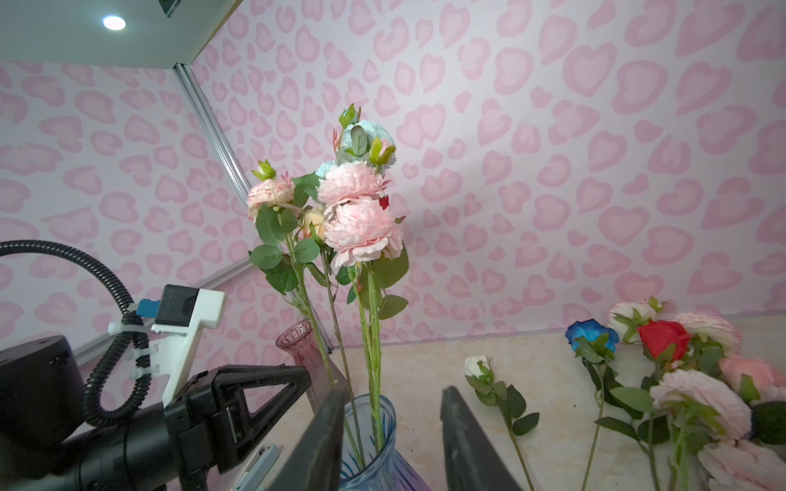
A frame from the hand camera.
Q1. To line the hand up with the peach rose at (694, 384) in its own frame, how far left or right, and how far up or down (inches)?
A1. 13.8in right and 7.3in down

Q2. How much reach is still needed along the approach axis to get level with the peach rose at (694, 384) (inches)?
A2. 5.9in

